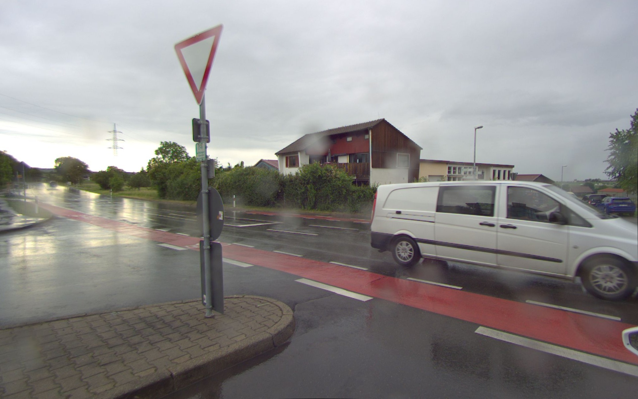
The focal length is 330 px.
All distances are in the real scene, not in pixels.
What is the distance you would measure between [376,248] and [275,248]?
2768mm

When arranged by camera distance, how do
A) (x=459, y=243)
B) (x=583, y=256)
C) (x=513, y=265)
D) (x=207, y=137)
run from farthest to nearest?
(x=459, y=243), (x=513, y=265), (x=583, y=256), (x=207, y=137)

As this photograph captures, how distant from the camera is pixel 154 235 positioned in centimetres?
1139

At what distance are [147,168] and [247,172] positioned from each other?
2172 centimetres

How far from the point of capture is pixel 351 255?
26.6 feet

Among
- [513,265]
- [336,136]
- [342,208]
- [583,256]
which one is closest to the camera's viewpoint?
[583,256]

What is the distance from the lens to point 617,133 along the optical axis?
63.0 meters

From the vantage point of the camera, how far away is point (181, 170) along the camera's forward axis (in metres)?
43.3

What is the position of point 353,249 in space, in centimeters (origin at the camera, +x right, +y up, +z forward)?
(82, -117, 830)

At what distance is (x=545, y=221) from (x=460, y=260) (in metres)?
1.59

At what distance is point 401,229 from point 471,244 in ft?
4.93

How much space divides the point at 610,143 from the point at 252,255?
254 feet

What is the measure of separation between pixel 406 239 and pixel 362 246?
1.22 m

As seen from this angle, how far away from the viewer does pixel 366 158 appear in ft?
114

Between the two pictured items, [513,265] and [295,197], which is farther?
[295,197]

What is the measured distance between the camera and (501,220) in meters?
6.00

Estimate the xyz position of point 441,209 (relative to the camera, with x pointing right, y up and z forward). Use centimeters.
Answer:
(246, -15, 670)

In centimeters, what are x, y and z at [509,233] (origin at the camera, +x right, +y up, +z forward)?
(339, -55, 591)

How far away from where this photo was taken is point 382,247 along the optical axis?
7.67 m

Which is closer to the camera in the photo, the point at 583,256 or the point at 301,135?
the point at 583,256

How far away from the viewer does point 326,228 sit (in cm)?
2495

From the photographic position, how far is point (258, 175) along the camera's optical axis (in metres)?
29.3

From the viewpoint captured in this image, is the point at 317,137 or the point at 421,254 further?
the point at 317,137
